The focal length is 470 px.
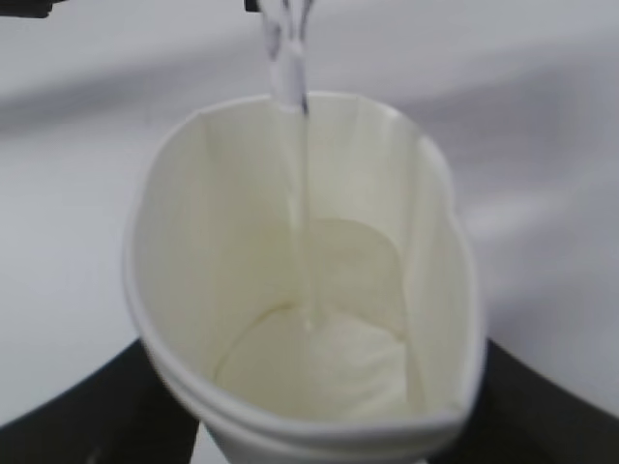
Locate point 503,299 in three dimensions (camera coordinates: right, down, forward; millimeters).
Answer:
(94, 41, 233)

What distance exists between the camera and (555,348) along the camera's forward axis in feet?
0.701

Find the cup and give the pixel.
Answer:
(309, 280)

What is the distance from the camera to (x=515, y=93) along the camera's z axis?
34.6 centimetres

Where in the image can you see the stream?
(289, 144)

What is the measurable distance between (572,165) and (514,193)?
0.043 m

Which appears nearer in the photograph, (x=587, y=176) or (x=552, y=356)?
(x=552, y=356)

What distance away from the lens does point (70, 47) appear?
495 mm

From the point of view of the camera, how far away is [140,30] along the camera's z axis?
502mm

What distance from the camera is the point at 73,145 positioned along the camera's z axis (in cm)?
37.1

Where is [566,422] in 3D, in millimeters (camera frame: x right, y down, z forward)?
(35, 29, 66)

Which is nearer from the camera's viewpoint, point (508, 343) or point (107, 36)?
point (508, 343)

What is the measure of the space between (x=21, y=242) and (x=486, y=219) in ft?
0.933

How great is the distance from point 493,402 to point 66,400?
65 millimetres

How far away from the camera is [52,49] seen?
19.54 inches

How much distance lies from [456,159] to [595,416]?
0.832 feet

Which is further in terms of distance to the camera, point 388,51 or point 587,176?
point 388,51

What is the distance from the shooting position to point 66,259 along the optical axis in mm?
288

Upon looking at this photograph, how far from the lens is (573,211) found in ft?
0.869
